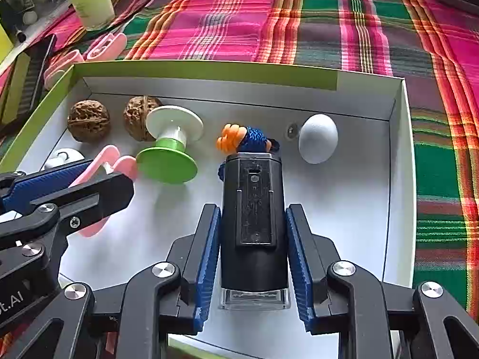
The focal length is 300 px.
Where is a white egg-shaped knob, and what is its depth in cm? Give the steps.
Pixel: (317, 138)
Edge pixels: (318, 114), (318, 163)
Apparent size = 163 - 114 = 49 px
Actual size ≈ 2.5 cm
Distance = focal length · actual size / apparent size = 300 · 2.5 / 49 = 15.3 cm
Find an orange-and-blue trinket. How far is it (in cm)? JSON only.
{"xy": [247, 138], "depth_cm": 15.1}
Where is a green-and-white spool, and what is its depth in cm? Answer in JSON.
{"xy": [170, 144], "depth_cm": 14.7}
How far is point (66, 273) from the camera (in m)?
0.135
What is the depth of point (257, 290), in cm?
9.5
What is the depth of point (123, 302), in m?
0.064
